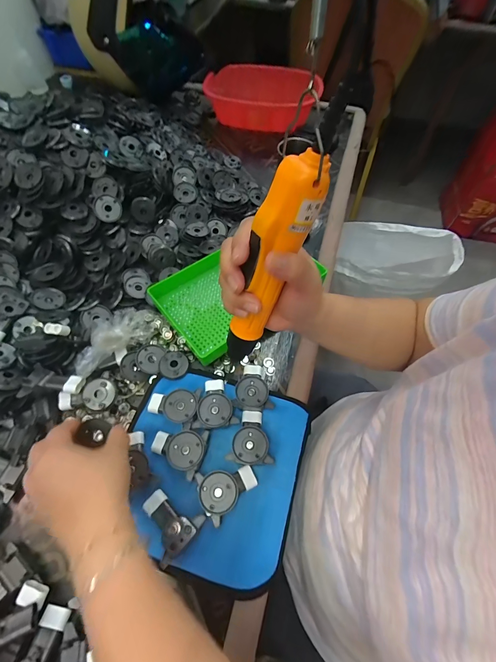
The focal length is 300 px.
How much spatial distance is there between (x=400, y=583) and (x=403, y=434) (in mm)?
114

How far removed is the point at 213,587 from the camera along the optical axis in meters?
0.311

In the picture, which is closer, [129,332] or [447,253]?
[129,332]

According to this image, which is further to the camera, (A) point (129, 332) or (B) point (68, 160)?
(B) point (68, 160)

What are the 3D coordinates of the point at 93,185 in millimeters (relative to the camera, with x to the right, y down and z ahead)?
(-254, -240, 499)

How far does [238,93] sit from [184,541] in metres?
0.924

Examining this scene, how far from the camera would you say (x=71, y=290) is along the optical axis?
0.468m

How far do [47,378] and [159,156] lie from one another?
0.442 meters

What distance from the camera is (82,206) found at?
484 mm

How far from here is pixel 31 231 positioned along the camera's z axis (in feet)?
1.562

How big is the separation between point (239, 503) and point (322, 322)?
0.732 feet

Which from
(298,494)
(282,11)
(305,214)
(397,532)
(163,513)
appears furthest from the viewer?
(282,11)

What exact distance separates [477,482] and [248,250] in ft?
0.762

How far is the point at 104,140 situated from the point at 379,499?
2.157 feet

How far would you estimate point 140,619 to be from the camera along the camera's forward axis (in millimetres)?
203

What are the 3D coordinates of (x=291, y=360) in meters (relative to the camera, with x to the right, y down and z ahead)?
(0.064, 0.043, 0.446)

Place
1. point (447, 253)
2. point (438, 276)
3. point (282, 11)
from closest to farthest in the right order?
point (438, 276) < point (447, 253) < point (282, 11)

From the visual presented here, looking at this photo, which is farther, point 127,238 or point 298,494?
point 127,238

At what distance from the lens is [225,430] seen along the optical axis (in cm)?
38.4

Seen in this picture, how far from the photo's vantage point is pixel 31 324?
0.424 meters

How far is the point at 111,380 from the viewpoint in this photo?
39.7 cm

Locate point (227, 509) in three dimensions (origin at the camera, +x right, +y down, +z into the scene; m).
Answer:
(-0.022, 0.193, 0.328)

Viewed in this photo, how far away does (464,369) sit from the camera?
26.7 centimetres
